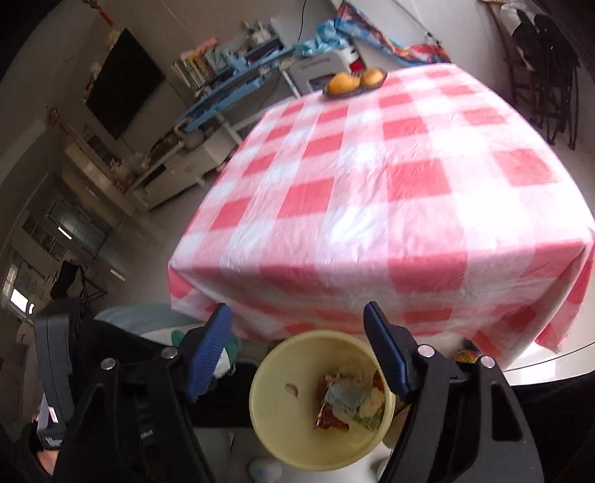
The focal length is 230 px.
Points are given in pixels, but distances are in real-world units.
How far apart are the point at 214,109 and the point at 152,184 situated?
4.457 feet

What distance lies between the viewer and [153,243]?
171.0 centimetres

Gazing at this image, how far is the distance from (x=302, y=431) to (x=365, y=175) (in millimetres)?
429

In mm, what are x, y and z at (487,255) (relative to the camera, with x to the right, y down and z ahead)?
(122, 4, 109)

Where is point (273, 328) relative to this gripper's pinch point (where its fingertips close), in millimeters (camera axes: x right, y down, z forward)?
(-45, 112, 279)

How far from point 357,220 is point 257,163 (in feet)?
0.78

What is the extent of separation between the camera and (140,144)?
1884mm

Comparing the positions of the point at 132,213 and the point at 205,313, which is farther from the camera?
the point at 132,213

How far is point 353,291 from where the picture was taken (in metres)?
0.19

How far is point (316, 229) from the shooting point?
0.20 meters

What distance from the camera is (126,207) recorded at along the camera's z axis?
9.808 ft

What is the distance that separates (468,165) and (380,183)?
0.09 metres

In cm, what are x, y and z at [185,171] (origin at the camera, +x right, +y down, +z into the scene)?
(-92.4, -64.5, 164.2)

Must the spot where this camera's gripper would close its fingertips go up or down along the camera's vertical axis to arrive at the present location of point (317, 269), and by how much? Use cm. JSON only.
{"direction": "up", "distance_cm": 2.1}

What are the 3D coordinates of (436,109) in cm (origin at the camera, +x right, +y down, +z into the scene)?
(18.7, -18.9, 22.2)

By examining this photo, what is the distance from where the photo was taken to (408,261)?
5.44 inches

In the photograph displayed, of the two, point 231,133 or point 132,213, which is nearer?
point 231,133

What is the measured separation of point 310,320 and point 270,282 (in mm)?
150

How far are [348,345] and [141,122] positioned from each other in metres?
2.58

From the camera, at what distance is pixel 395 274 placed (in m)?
0.15

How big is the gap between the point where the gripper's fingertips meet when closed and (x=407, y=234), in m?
0.09

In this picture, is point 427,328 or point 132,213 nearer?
point 427,328

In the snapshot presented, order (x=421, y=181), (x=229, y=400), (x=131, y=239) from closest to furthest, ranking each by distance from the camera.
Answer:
(x=421, y=181) < (x=229, y=400) < (x=131, y=239)

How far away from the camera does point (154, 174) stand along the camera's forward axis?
6.153 feet

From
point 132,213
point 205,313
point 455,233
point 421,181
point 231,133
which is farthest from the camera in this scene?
point 132,213

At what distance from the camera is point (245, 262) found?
215 millimetres

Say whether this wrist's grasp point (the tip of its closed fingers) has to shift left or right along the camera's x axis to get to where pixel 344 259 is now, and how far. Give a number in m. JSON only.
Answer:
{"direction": "right", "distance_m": 0.033}
